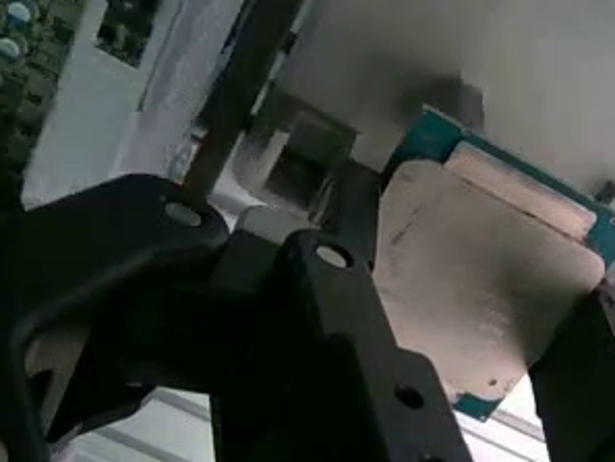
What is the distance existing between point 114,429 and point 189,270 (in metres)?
0.371

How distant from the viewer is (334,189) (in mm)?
144

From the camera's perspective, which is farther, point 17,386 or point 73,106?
point 73,106

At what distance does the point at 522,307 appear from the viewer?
5.89 inches

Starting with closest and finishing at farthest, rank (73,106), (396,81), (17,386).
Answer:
1. (17,386)
2. (73,106)
3. (396,81)

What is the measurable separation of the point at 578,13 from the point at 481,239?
20.4 cm

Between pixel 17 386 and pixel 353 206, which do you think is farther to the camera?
pixel 353 206

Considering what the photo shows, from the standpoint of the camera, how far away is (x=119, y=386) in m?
0.106

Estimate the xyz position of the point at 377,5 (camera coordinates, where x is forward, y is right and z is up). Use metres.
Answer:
(0.324, 0.028, 0.087)

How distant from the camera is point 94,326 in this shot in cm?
10.3

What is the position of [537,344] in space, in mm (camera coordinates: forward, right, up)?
(153, 44, -22)

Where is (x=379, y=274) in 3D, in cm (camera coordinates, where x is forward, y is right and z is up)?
(14.9, 1.3, -0.8)

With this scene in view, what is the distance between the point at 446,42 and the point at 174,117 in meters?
0.126

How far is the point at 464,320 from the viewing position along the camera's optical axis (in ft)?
0.500

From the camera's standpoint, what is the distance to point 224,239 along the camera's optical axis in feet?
0.373

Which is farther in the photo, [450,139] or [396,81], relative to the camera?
[396,81]

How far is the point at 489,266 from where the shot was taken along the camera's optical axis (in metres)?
0.146

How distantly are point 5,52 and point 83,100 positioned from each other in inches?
6.80

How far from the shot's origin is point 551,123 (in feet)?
1.095

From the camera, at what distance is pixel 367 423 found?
8.0 centimetres

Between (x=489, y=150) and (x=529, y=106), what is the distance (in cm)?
20.5

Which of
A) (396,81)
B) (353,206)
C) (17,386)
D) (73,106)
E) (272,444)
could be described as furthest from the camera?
(396,81)

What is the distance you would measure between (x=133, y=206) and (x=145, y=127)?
0.300ft
